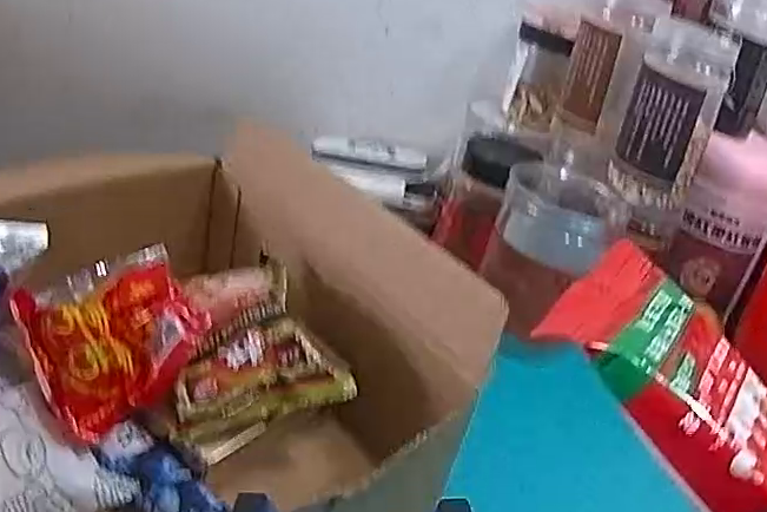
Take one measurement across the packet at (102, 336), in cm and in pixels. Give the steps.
True size ≈ 8.0 cm
Endpoints: (36, 377), (182, 289)
Size in pixels = √((182 - 36)² + (377 - 289)²) = 170 px
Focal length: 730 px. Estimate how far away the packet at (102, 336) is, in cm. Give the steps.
Depth = focal length · true size / size in pixels = 730 · 8.0 / 170 = 34.4 cm
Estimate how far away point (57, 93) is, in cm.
66.1
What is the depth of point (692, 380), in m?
0.121
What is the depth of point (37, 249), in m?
0.357
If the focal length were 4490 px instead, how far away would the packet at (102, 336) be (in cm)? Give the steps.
Depth = focal length · true size / size in pixels = 4490 · 8.0 / 170 = 211.3 cm
